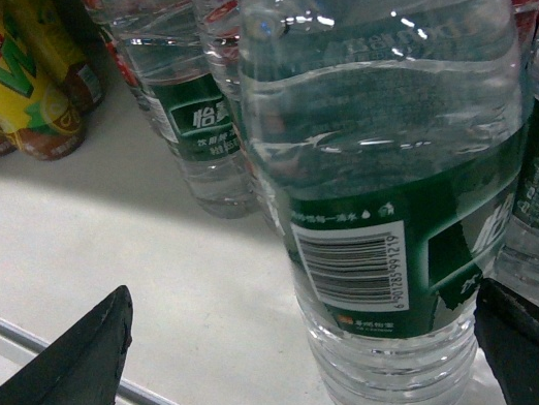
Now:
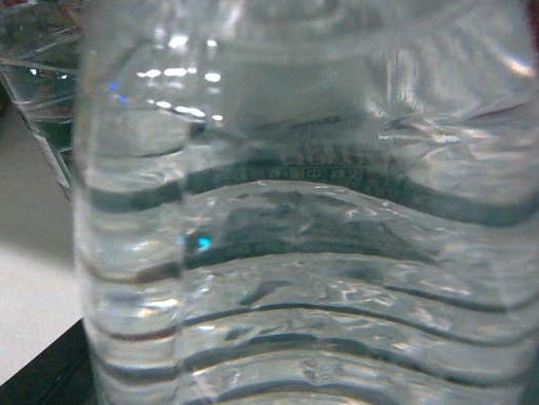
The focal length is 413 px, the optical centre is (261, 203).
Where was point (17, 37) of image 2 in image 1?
[136, 15]
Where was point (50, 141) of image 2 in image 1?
[162, 101]
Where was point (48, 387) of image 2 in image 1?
on the gripper
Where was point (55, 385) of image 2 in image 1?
on the gripper
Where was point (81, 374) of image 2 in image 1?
on the gripper
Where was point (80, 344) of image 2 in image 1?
on the gripper
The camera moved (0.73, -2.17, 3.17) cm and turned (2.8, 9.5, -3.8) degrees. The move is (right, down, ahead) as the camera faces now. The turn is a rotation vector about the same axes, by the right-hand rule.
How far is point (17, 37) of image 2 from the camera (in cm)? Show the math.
Match in image 1: (136, 15)
Lens distortion: small
Corrected for the turn = (136, 15) rotated by (-2.8, -9.5, 3.8) degrees = (73, 17)
Shift in x = 73 − 17 = 56 px
Pixels from centre = 73 − 261 = -188 px
Depth = (focal length × move right − pixels from centre × move ahead) ÷ shift = (413 × 0.73 − (-188) × 3.17) ÷ 56 = (301.49 − (-595.96)) ÷ 56 = 897.45 ÷ 56 = 16.0 cm
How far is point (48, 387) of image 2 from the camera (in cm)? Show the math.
Match in image 1: it moves with the camera, so can't triangulate
Depth ≈ 6.8 cm
